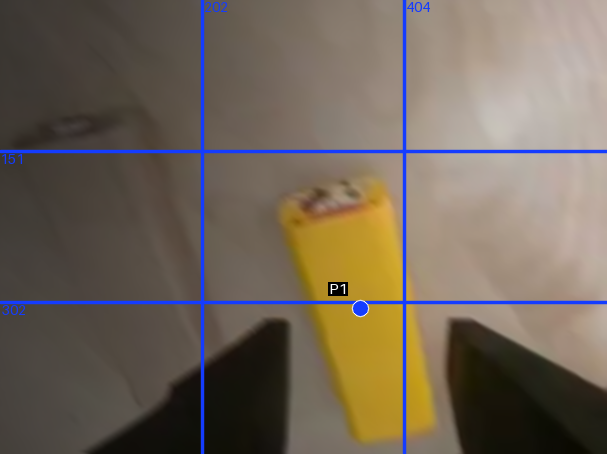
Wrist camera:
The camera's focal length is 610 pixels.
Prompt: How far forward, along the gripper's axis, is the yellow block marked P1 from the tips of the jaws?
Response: around 0.029 meters

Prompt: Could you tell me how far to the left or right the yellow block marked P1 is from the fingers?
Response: 0.001 meters left

